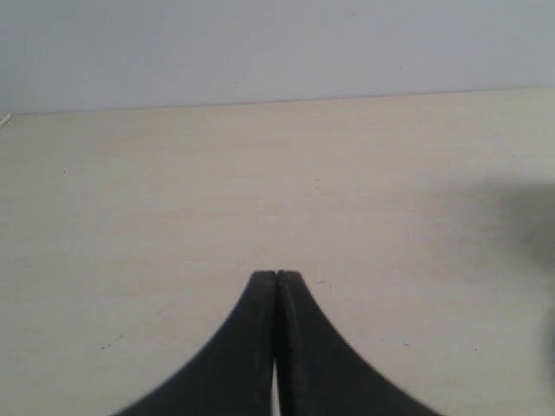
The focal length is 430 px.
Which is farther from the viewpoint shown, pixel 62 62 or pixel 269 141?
pixel 62 62

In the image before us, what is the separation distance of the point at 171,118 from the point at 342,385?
0.600 meters

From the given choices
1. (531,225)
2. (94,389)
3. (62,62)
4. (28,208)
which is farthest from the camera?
(62,62)

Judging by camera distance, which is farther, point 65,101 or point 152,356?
point 65,101

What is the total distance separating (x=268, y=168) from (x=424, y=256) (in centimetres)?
20.7

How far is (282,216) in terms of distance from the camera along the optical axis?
43.2 cm

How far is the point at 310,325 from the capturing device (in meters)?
0.086

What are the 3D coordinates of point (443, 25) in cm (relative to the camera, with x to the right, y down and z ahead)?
(23.3, -22.7, 59.9)

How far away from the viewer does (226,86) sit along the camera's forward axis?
0.642 meters

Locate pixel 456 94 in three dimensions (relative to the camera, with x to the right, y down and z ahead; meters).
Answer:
(0.275, -0.143, 0.655)

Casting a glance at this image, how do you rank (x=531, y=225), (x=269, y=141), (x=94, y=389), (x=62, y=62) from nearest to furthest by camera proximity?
1. (x=94, y=389)
2. (x=531, y=225)
3. (x=269, y=141)
4. (x=62, y=62)

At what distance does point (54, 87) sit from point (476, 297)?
2.008 feet

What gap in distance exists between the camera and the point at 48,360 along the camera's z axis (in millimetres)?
309

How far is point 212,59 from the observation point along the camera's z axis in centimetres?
61.5

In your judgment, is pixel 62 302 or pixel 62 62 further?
pixel 62 62

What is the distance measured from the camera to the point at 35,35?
1.915 feet

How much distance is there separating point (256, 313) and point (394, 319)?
26.3 centimetres

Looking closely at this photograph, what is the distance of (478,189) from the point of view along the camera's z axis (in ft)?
1.497

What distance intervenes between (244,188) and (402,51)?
0.329m

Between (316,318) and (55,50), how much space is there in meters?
0.637

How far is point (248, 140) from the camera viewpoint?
0.562m

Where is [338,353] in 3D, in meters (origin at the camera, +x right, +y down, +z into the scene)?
(0.011, 0.029, 0.077)

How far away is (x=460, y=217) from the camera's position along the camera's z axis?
1.375ft
